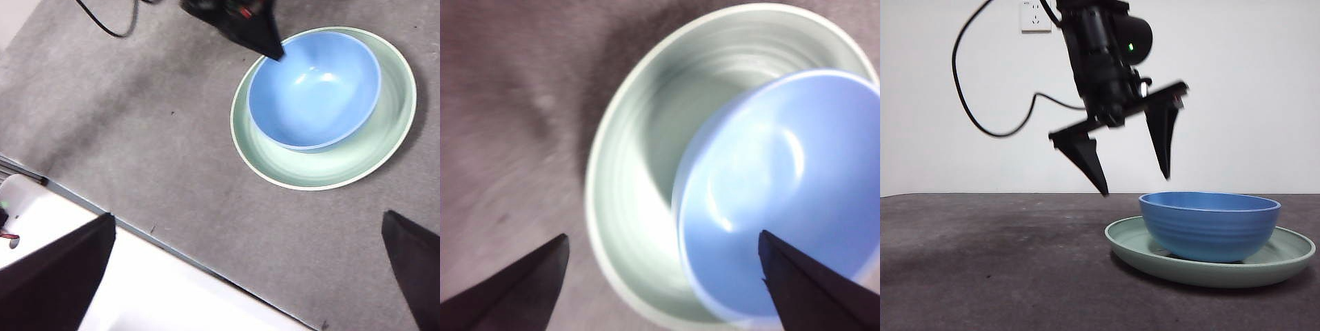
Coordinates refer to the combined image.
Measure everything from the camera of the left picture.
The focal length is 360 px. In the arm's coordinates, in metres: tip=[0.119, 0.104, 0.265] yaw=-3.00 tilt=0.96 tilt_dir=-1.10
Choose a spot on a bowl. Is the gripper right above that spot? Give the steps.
Bowl: at (314, 89)
Where the gripper would land: (367, 299)
Offset right in the image ≈ -0.024 m
Offset up in the image ≈ 0.229 m
Image right, in the arm's axes = (cos(yaw), sin(yaw)) = (cos(-3.00), sin(-3.00)) = (-0.990, -0.141)
Image up, in the arm's axes = (-sin(yaw), cos(yaw)) = (0.141, -0.990)
Move = offset right × image right + offset up × image up = -0.024 × (-0.990, -0.141) + 0.229 × (0.141, -0.990) = (0.056, -0.223) m
Target = tip + move = (0.119, 0.104) + (0.056, -0.223) = (0.175, -0.119) m
Distance to move = √(0.056² + (-0.223)²) = 0.230 m
Lined up (within 0.02 m)? 0.230 ≥ 0.02, so no
